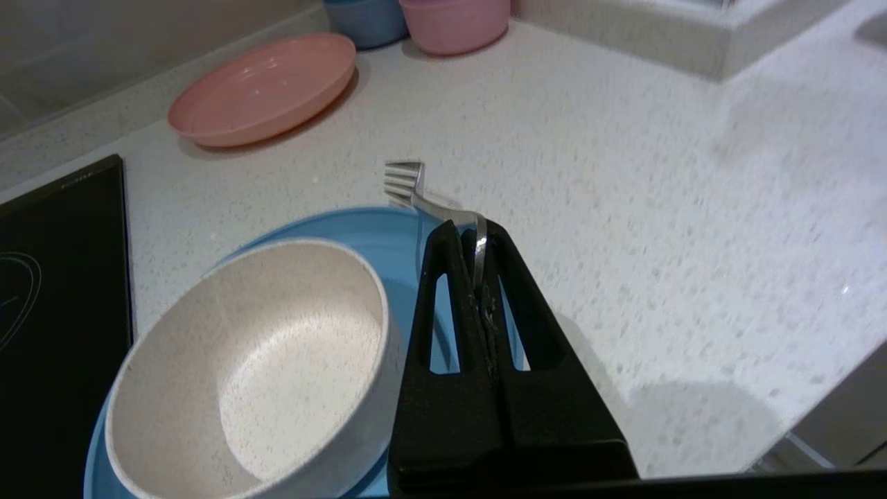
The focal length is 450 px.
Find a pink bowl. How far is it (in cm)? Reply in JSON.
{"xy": [457, 26], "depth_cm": 43.1}
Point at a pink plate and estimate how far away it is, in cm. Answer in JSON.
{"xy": [281, 82], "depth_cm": 50.2}
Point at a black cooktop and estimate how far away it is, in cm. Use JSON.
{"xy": [66, 323], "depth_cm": 29.6}
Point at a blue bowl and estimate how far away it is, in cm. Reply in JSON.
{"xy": [368, 19], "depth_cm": 50.3}
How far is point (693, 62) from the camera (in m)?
0.327
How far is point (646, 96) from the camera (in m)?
0.328
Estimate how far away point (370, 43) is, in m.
0.520
